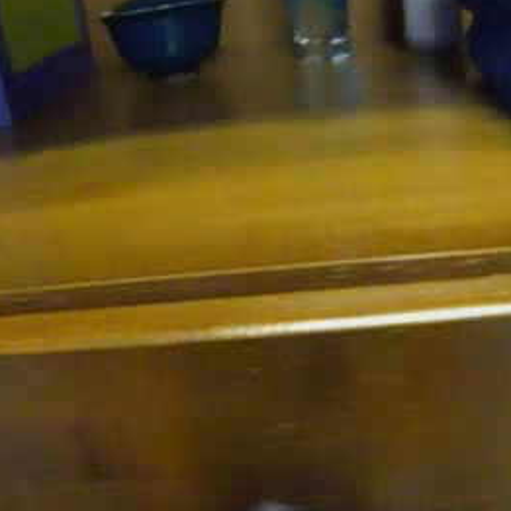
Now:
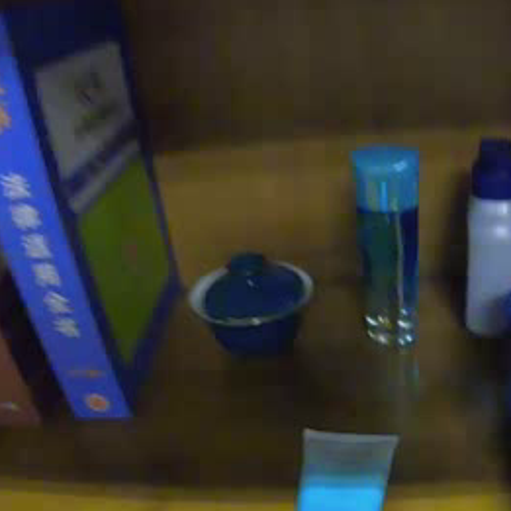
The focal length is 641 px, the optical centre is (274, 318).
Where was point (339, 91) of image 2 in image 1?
out of view
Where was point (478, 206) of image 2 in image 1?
out of view
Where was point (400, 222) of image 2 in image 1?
out of view
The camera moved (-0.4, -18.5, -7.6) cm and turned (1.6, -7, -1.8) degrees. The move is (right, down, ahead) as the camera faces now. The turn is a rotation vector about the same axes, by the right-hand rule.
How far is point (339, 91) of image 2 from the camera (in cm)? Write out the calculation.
Match in image 1: out of view, so can't triangulate
Estimated depth: about 43.8 cm
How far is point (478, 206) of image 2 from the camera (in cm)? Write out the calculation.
Match in image 1: out of view, so can't triangulate
Estimated depth: about 38.0 cm
